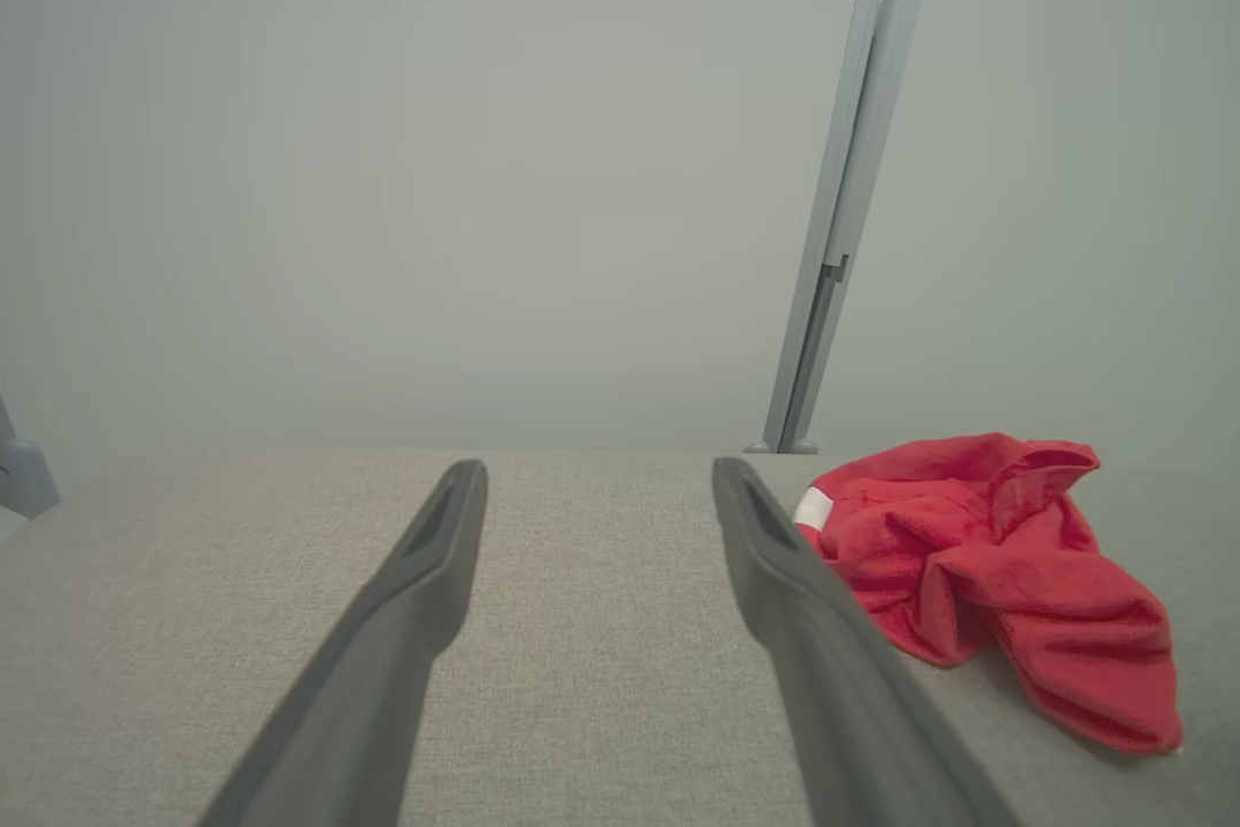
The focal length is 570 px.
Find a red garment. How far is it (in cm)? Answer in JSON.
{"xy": [946, 524], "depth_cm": 28.6}
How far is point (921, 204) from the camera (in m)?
0.689
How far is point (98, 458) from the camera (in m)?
0.686
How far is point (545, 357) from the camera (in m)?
0.706
